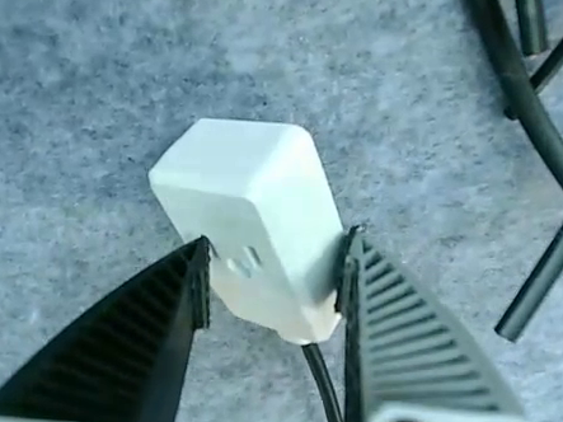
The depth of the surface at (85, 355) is 94 millimeters.
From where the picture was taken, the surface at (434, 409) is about 84 millimeters away.
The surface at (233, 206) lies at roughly 116 millimeters from the camera.
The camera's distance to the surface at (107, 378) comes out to 91 millimeters.
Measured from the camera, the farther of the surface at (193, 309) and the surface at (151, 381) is the surface at (193, 309).
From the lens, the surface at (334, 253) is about 134 millimeters away.
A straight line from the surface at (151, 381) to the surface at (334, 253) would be 56 millimeters long.
